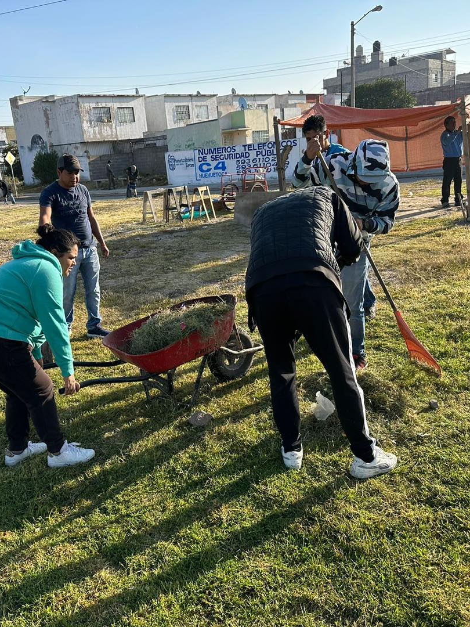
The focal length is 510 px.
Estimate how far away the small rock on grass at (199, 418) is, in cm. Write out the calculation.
Edges: (188, 418), (213, 418)
Physical size: about 18.5 cm
Size in the image = 213 - 188 = 25 px
Depth = focal length * physical size / size in the image = 510 * 18.5 / 25 = 377.4 cm
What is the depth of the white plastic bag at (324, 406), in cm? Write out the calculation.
Edges: (319, 391), (319, 421)
Physical size: about 20.8 cm
Size in the image = 421 - 391 = 30 px
Depth = focal length * physical size / size in the image = 510 * 20.8 / 30 = 353.6 cm
